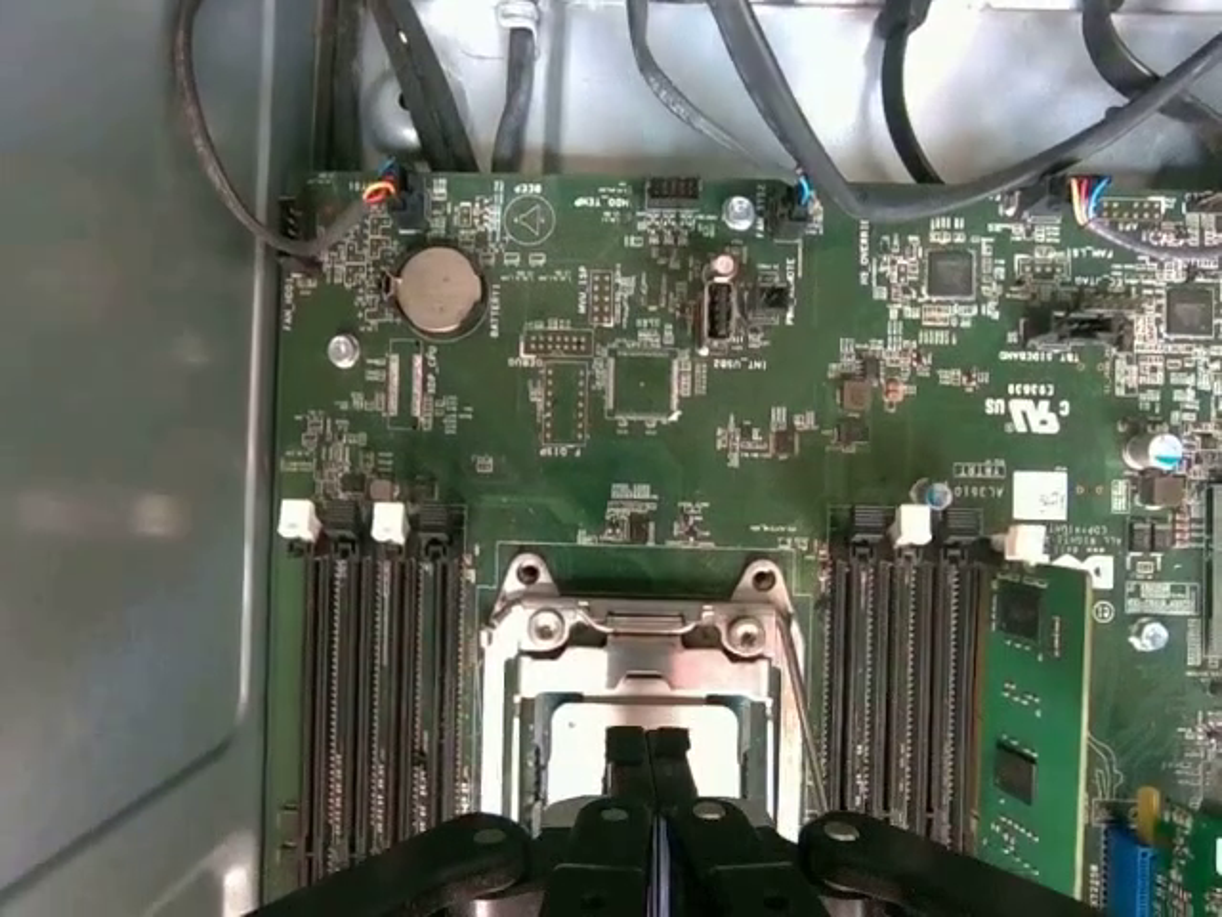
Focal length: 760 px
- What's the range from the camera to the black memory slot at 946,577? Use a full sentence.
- From where the picture was taken, the black memory slot at 946,577 is about 0.175 m away.
